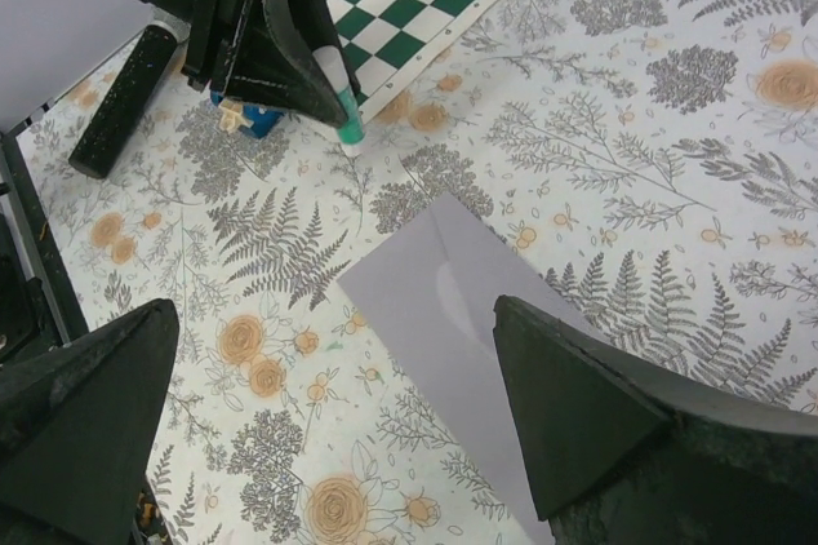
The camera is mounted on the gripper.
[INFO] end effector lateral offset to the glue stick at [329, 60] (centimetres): 0.4 left
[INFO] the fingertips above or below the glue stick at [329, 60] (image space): below
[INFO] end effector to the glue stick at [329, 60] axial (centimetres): 21.7
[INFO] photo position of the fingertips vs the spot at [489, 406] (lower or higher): higher
